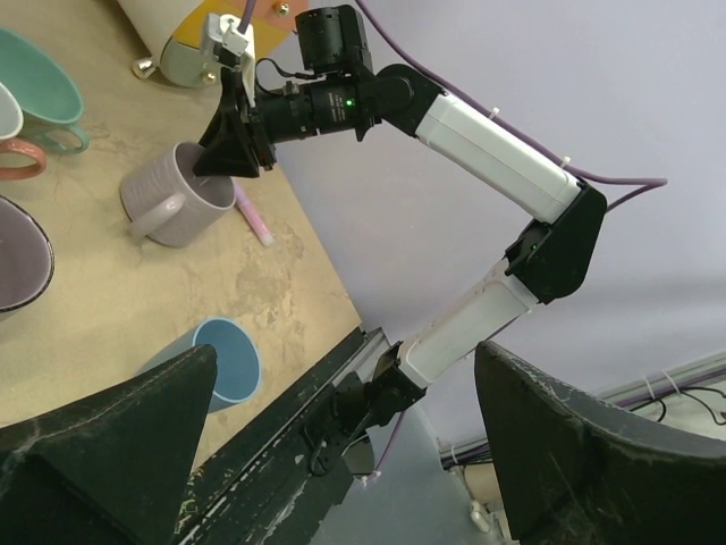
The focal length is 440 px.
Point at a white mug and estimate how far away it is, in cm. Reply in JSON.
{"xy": [170, 203], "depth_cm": 46.5}
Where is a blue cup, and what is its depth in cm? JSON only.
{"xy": [238, 357], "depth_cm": 41.8}
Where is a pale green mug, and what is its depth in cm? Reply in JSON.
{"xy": [47, 93], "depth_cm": 42.2}
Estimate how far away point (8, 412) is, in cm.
31.7
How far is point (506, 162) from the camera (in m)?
0.462
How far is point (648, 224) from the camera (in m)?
0.746
